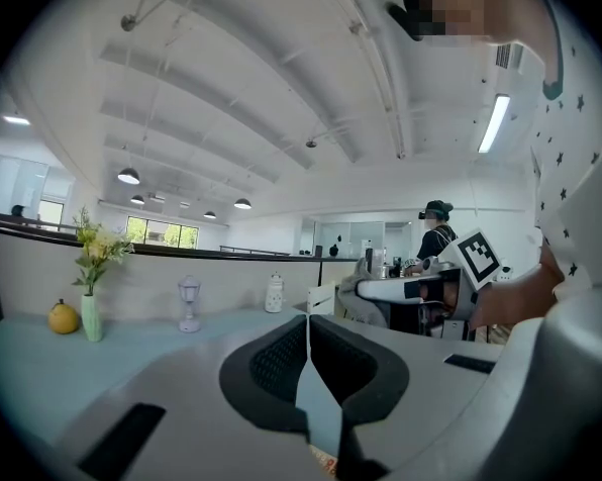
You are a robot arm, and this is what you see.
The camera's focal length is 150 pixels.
Of point <397, 256> and point <272, 220>, the one farther from the camera is point <272, 220>.
The distance between the camera and point <388, 109> comes out to 5.9 ft.
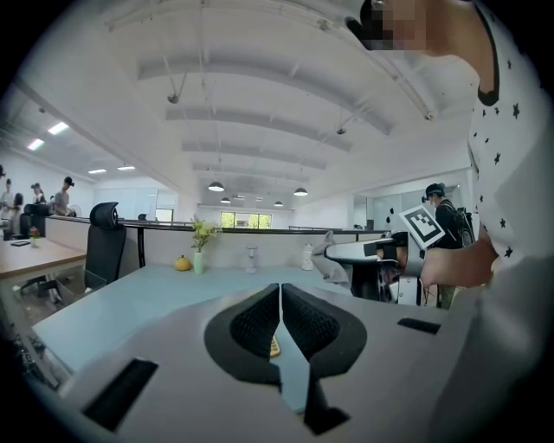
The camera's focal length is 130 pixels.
Of point <292, 156> and point <365, 233>, the one farther from the camera is point <292, 156>.
The distance between the camera and point <277, 119> comes out to 9.7 ft.
